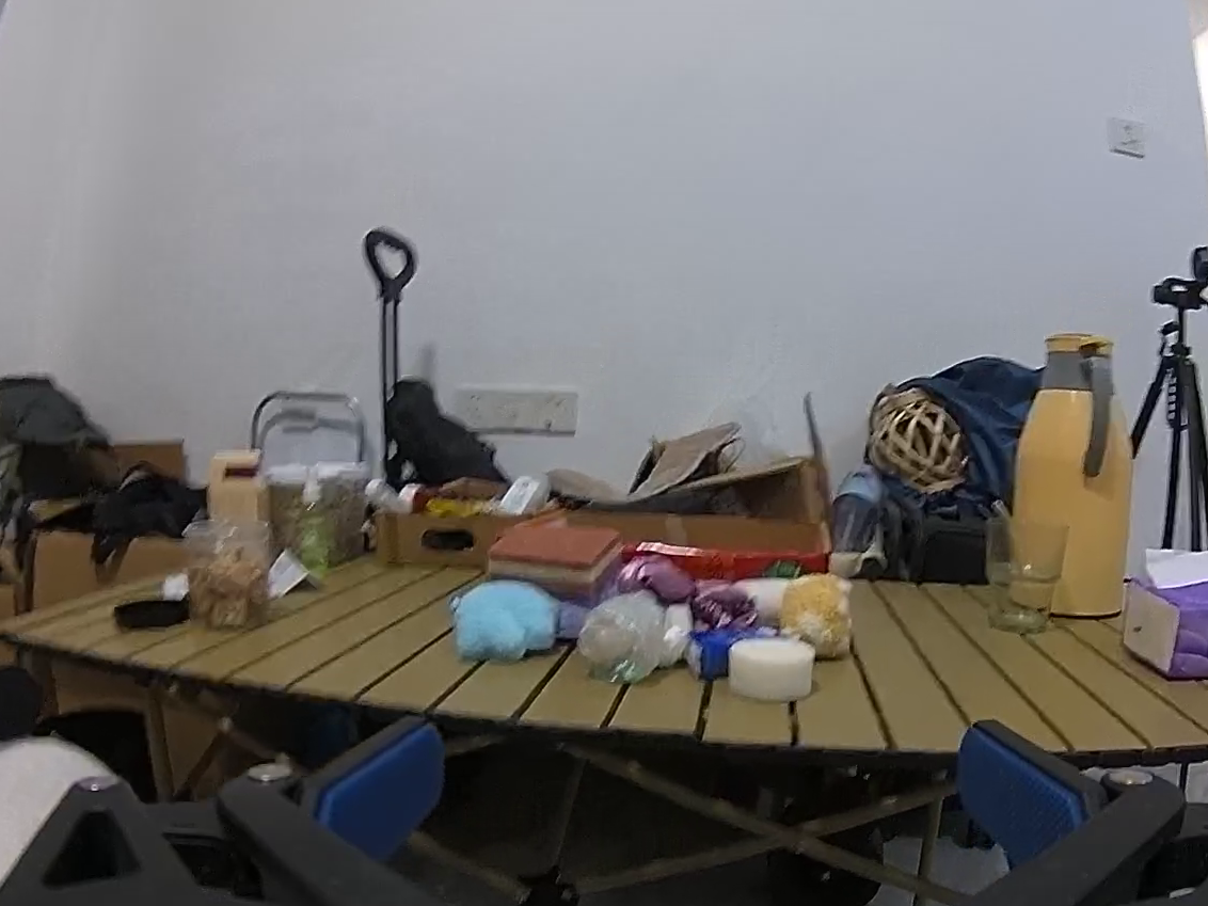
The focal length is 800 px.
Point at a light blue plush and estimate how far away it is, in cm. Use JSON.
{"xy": [503, 620], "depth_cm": 60.7}
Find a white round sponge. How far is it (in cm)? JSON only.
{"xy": [773, 668], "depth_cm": 54.5}
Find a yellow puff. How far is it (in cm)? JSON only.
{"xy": [815, 609], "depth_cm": 63.9}
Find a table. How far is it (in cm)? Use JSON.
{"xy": [917, 687], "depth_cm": 58.0}
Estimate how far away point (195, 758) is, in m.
0.673
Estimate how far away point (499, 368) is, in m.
1.547
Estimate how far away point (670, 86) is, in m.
1.448
